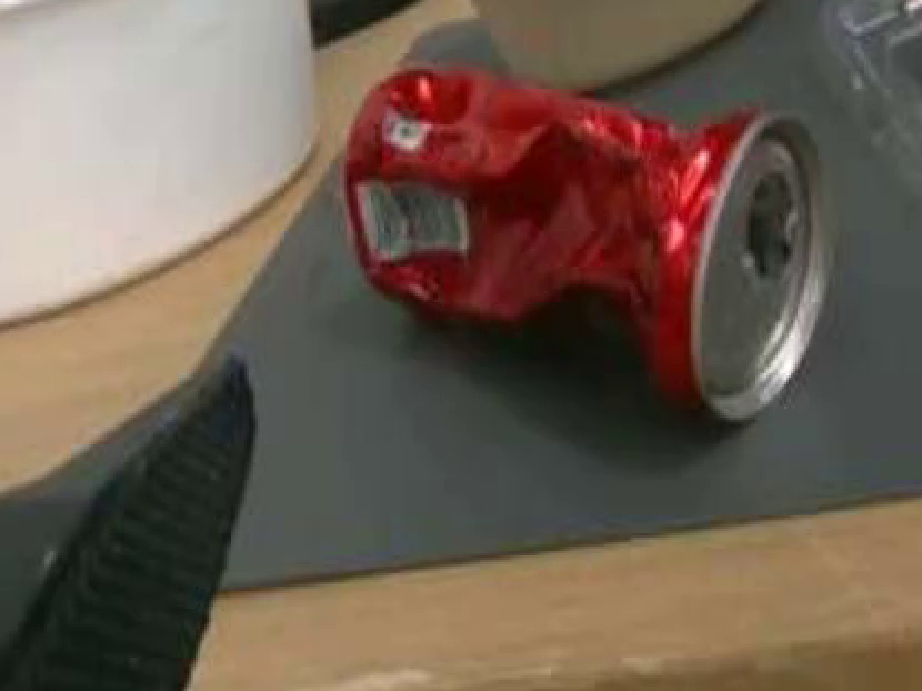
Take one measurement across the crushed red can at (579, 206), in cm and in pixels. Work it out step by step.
Actual span ≈ 13.1 cm
Edge pixels: (351, 126), (825, 292)
Apparent span = √((825 - 351)² + (292 - 126)²) = 502 px
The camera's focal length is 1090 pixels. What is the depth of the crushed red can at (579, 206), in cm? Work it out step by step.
Distance from the camera = focal length · actual span / apparent span = 1090 · 13.1 / 502 = 28.4 cm
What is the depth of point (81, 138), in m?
0.36
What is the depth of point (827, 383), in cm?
24.4
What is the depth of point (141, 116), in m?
0.37
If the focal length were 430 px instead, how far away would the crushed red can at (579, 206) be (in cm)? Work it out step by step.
Distance from the camera = focal length · actual span / apparent span = 430 · 13.1 / 502 = 11.2 cm
